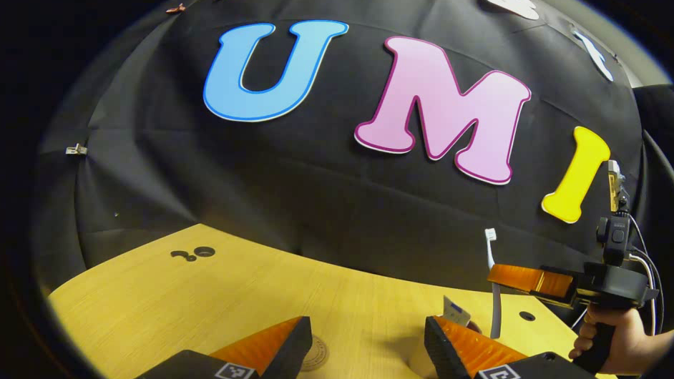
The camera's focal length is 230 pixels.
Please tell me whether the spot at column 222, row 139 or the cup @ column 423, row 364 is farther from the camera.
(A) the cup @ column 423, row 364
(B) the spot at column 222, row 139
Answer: B
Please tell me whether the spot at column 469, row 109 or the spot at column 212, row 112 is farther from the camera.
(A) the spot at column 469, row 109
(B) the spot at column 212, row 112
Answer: B
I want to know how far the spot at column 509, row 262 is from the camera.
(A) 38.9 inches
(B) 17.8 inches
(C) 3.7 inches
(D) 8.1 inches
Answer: B
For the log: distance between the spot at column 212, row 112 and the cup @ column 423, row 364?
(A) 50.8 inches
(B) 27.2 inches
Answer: B
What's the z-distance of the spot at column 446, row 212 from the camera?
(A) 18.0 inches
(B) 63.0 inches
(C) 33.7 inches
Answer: A
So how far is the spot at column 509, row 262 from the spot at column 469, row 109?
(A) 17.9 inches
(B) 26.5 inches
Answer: A
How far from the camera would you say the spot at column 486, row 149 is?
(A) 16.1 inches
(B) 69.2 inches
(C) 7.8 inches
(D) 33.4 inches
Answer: A
